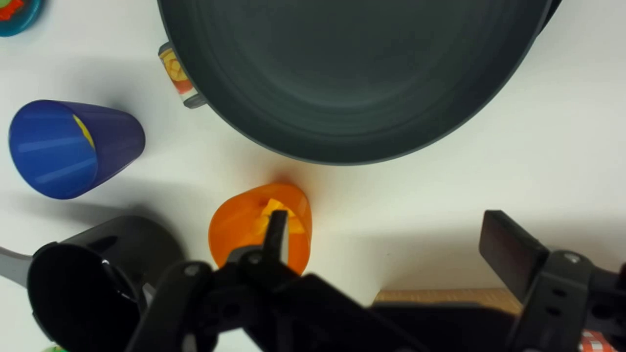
How far is the black pot @ (98, 278) from where the picture was taken? -> About 36.7 centimeters.
How far is the blue cup @ (73, 147) from where the picture was taken? -> About 33.1 centimeters.
How far is the surface at (312, 275) from where the picture was taken? -> About 10.0 centimeters.
How far is the surface at (444, 17) from where the picture was taken? -> About 25.8 centimeters.
How far is the surface at (136, 279) from where the picture was taken? -> About 29.0 centimeters.
